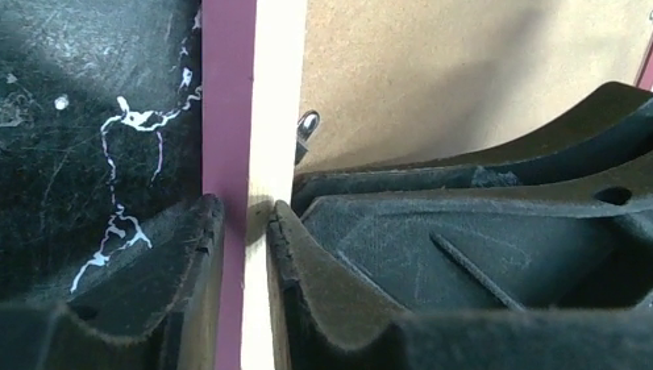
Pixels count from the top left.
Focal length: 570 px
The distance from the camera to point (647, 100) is nineteen centimetres.
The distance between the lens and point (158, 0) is twelve centimetres.
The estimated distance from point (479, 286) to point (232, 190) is seven centimetres.
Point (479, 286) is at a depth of sixteen centimetres.
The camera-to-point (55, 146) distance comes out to twelve centimetres.
